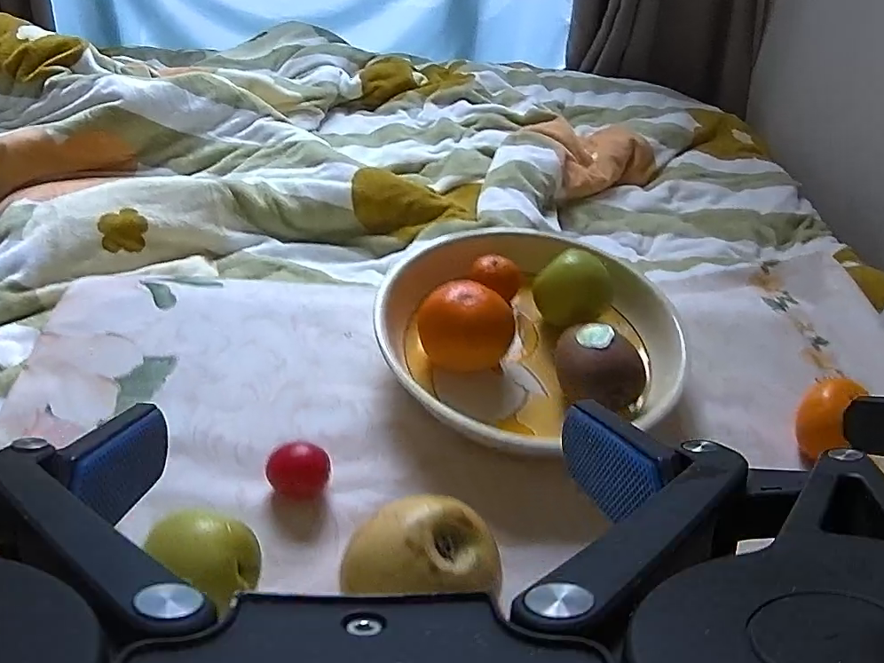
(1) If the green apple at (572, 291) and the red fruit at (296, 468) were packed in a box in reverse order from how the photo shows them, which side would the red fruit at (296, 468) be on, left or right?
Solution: right
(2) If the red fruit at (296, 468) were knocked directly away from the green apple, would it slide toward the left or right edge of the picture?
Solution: left
